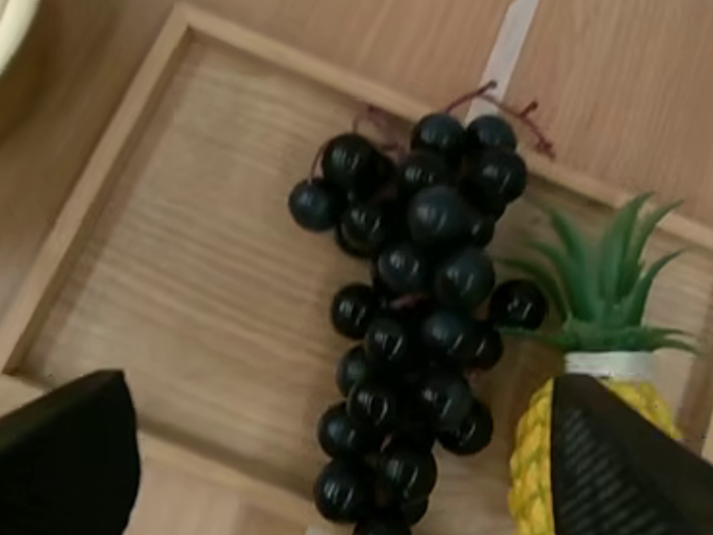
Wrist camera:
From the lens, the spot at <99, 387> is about 111 mm away.
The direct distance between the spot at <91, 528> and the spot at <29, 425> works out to 21 mm.
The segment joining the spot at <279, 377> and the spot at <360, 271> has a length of 51 mm.
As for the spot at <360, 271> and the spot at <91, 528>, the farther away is the spot at <360, 271>.
